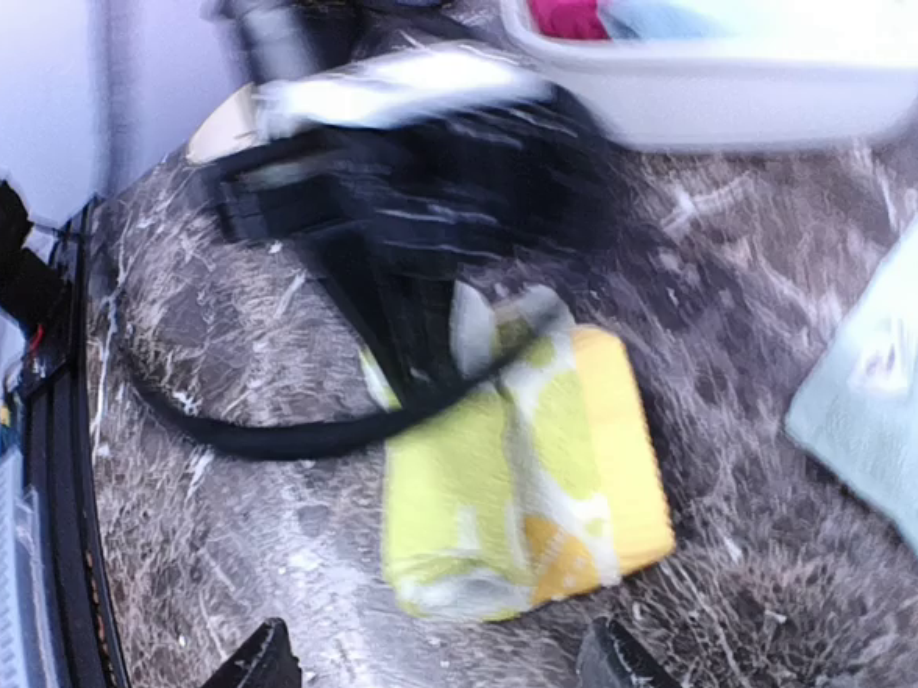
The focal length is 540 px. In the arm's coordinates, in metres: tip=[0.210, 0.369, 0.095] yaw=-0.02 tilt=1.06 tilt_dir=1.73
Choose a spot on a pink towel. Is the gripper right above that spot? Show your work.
Pink towel: pixel (564, 19)
Where the gripper would land: (518, 663)
Offset right in the picture: about 0.069 m
Offset up in the picture: about 0.273 m
Picture right, in the arm's axes = (cos(yaw), sin(yaw)) = (cos(-0.02), sin(-0.02)) = (1.000, -0.020)
Picture up, in the arm's axes = (-sin(yaw), cos(yaw)) = (0.020, 1.000)
Move = offset right * picture right + offset up * picture up = 0.069 * (1.000, -0.020) + 0.273 * (0.020, 1.000) = (0.074, 0.272) m
Target = tip + move = (0.210, 0.369) + (0.074, 0.272) = (0.284, 0.641) m
Length of the move = sqrt(0.074^2 + 0.272^2) = 0.282 m
Lined up (within 0.02 m)? 0.282 >= 0.02, so no
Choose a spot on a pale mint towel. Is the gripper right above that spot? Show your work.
Pale mint towel: pixel (873, 409)
Where the gripper would land: (518, 663)
Offset right in the picture: about 0.145 m
Offset up in the picture: about 0.065 m
Picture right, in the arm's axes = (cos(yaw), sin(yaw)) = (cos(-0.02), sin(-0.02)) = (1.000, -0.020)
Picture up, in the arm's axes = (-sin(yaw), cos(yaw)) = (0.020, 1.000)
Move = offset right * picture right + offset up * picture up = 0.145 * (1.000, -0.020) + 0.065 * (0.020, 1.000) = (0.146, 0.062) m
Target = tip + move = (0.210, 0.369) + (0.146, 0.062) = (0.356, 0.431) m
Length of the move = sqrt(0.146^2 + 0.062^2) = 0.159 m
Lined up (within 0.02 m)? 0.159 >= 0.02, so no
